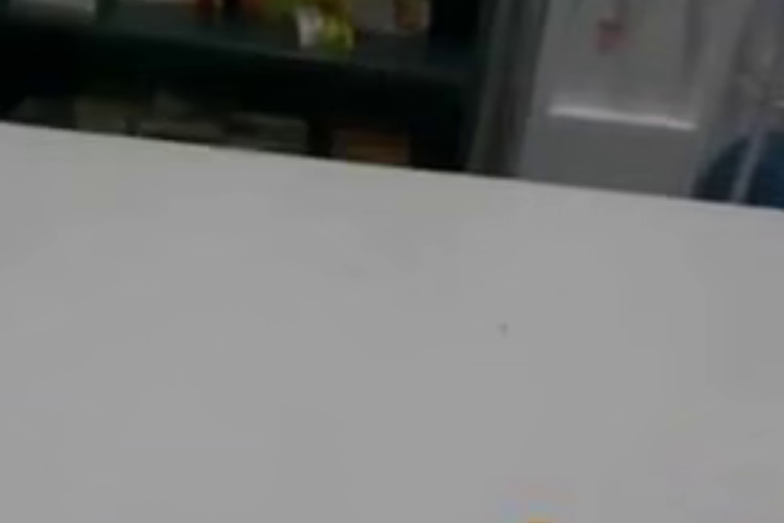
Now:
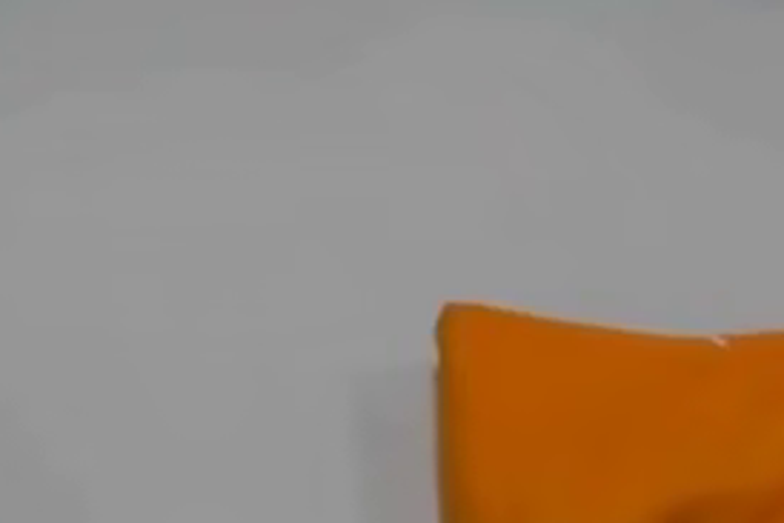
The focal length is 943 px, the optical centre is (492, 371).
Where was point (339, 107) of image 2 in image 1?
[36, 456]
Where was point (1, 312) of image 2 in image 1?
out of view
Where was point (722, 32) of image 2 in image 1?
[693, 331]
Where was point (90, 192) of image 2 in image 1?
out of view
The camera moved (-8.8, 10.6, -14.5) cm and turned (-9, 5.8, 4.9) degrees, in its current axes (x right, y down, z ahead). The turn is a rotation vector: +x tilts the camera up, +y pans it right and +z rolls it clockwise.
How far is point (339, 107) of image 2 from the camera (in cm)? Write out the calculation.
In image 1: (36, 456)
Lens distortion: small
Without the rotation = (36, 456) rotated by (9, -5.8, -4.9) degrees = (-82, 353)
Disparity in x = -82 - 339 = -421 px
Pixels from centre = -82 - 492 = -574 px
Depth = (focal length * move right - pixels from centre * move ahead) / disparity = (943 * (-8.8) - (-574) * (-14.5)) / (-421) = (-8298.4 - 8323) / (-421) = -16621.4 / (-421) = 39.5 cm
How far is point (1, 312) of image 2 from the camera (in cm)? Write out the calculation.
In image 1: out of view, so can't triangulate
Estimated depth ≈ 28.3 cm
